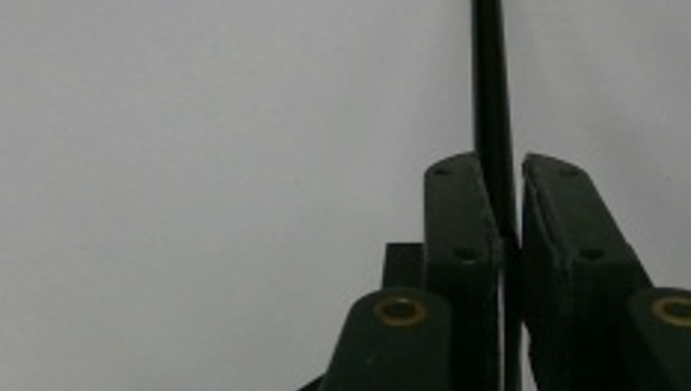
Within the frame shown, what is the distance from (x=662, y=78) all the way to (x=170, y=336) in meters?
0.139

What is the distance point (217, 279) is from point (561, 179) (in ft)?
0.332

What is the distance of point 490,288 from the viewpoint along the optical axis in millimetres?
75

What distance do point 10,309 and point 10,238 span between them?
20 mm

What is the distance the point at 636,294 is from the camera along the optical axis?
69mm

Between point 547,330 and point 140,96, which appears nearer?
point 547,330

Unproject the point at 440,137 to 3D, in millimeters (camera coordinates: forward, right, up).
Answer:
(164, 25, 15)

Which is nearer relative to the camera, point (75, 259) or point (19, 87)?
point (75, 259)

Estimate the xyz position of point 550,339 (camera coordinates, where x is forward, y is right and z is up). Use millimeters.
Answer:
(77, 25, -18)

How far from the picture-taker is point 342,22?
7.21 inches

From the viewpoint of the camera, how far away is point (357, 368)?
0.206ft

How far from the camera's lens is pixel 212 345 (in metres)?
0.163

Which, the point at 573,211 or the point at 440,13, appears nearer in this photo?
the point at 573,211

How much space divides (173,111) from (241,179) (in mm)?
31

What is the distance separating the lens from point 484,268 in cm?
7.5

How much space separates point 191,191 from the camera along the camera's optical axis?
0.178 metres

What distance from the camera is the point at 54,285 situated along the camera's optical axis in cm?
18.0
